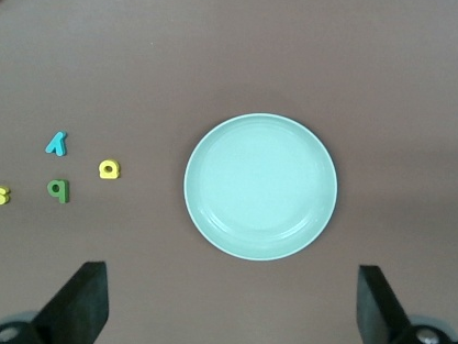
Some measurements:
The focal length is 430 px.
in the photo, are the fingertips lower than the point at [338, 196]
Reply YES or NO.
YES

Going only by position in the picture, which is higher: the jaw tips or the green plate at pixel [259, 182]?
the green plate at pixel [259, 182]

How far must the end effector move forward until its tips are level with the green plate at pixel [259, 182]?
15.8 inches

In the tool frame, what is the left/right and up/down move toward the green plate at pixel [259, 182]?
right by 0.3 inches and down by 2.9 inches

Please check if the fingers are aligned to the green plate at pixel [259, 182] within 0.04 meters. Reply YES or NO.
NO

